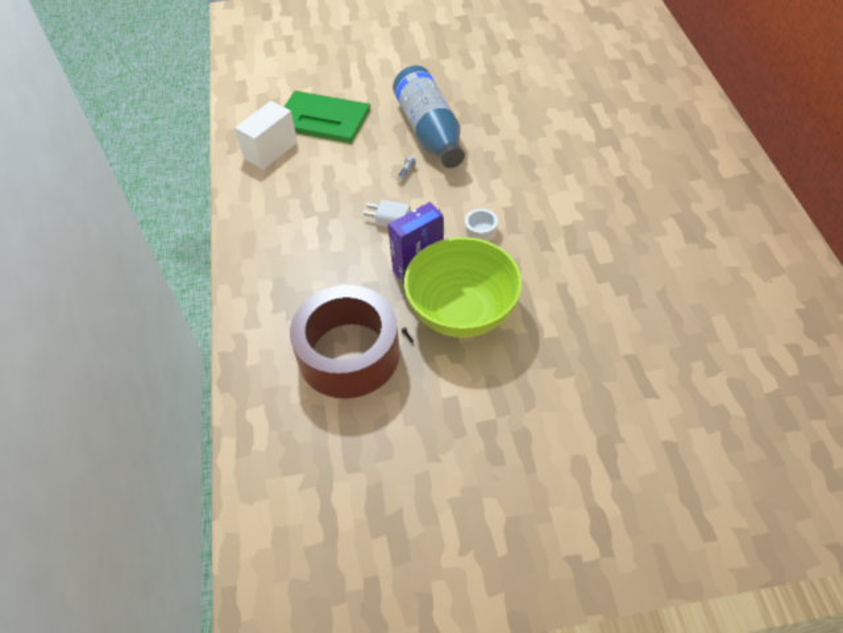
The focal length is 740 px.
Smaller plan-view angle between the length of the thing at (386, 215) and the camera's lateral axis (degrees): 17
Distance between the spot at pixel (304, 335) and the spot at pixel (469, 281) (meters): 0.20
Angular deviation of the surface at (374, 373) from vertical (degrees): 0
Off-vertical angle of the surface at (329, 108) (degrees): 90
